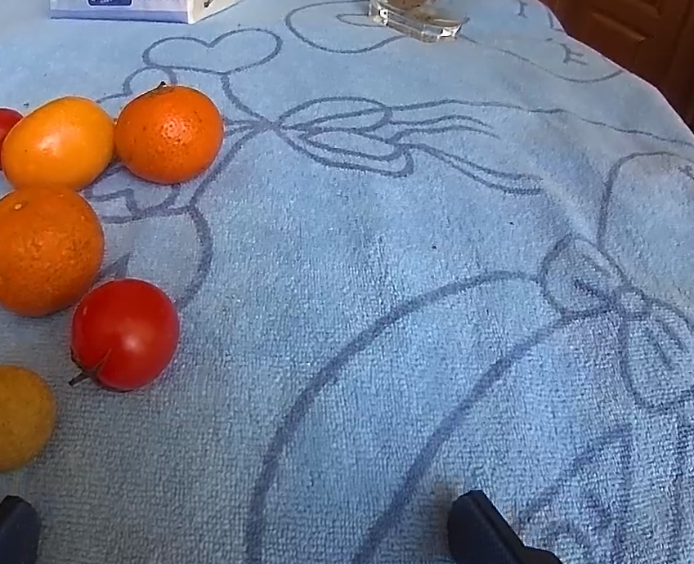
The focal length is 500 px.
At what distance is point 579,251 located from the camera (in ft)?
0.58

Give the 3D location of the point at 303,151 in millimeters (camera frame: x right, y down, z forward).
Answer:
(-16, -52, 196)

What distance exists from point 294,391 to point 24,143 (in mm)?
124

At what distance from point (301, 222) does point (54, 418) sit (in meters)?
0.10

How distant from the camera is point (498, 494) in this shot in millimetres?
112

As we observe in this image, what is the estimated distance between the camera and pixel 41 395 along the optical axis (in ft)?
0.32

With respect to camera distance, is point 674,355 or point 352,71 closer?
point 674,355

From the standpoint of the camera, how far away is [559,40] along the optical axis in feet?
1.14

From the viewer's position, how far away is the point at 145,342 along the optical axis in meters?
0.11

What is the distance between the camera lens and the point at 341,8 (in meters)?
0.33

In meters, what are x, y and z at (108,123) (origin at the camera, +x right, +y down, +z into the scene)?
(-0.082, -0.059, 0.159)

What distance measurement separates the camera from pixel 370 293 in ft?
0.49

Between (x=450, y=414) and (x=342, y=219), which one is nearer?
(x=450, y=414)

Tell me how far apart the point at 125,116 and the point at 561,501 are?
0.18m

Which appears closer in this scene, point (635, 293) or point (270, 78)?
point (635, 293)

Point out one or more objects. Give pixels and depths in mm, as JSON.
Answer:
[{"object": "tan fruit", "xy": [1, 419], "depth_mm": 88}, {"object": "tomato", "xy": [126, 333], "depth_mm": 107}]

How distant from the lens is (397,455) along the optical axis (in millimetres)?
117

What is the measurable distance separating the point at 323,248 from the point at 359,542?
90mm
